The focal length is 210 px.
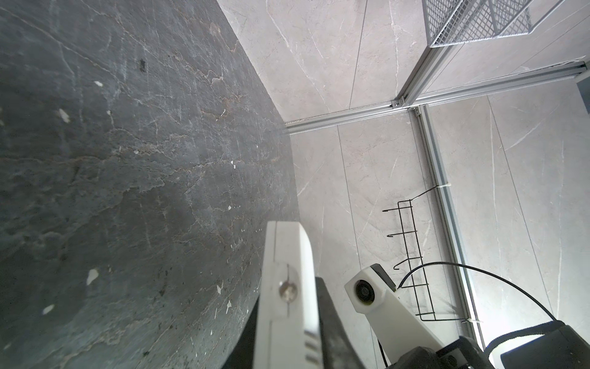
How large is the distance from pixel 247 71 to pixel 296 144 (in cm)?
44.7

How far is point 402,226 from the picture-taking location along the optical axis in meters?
0.697

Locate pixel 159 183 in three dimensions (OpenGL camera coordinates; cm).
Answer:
(-9.3, -0.5, -14.1)

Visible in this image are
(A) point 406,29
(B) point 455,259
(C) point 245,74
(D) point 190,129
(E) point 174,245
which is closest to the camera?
(E) point 174,245

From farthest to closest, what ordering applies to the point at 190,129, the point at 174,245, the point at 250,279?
1. the point at 250,279
2. the point at 190,129
3. the point at 174,245

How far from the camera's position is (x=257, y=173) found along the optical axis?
34.0 cm

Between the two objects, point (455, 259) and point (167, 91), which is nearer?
point (167, 91)

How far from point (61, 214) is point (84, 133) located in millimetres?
37

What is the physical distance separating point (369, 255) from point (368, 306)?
551 mm

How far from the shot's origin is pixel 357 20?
1.270 feet

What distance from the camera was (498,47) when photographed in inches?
20.60

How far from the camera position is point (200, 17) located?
9.01 inches

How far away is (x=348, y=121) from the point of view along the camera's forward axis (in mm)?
770

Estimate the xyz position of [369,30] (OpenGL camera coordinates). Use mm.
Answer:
(149, 270, -412)

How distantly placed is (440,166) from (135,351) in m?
0.805

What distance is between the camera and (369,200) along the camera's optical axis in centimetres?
73.0

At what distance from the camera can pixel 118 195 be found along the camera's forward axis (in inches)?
4.42

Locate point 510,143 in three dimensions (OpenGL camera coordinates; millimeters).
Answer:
(706, 96, -673)

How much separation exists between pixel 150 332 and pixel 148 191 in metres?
0.077

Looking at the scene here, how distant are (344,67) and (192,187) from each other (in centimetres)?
47.7

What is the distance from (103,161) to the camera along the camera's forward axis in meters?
0.107

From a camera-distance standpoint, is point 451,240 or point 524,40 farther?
point 451,240
